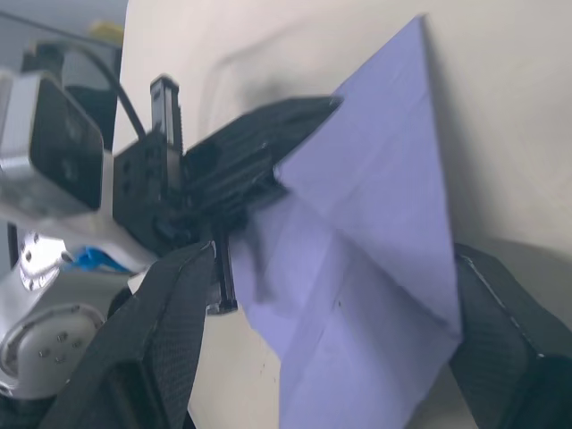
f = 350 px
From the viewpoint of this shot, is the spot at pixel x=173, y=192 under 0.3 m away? Yes.
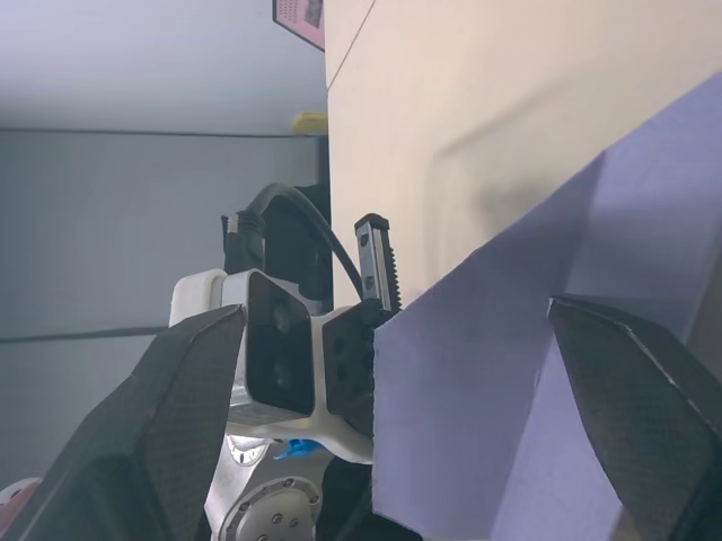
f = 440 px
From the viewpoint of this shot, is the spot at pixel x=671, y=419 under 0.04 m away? No.
